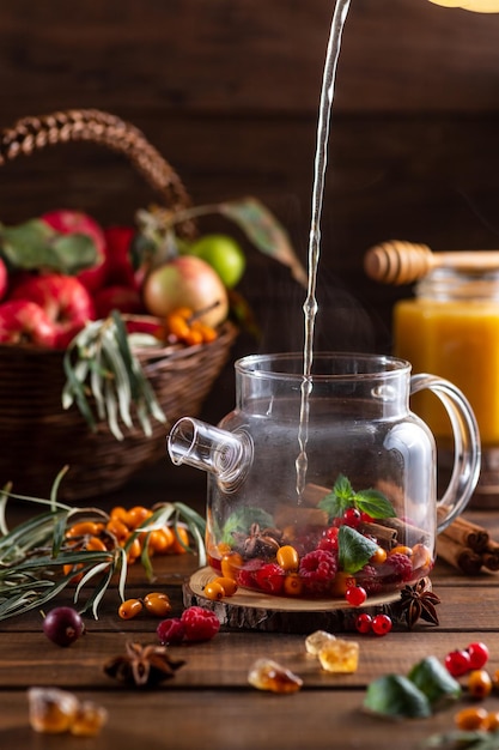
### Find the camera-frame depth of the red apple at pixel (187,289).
In this image, the depth of the red apple at pixel (187,289) is roughly 114.3 cm.

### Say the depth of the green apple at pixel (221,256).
Seen from the camera, the green apple at pixel (221,256) lies at a depth of 123.2 cm.

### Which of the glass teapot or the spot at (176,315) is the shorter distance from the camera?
Of the glass teapot and the spot at (176,315), the camera is closer to the glass teapot.

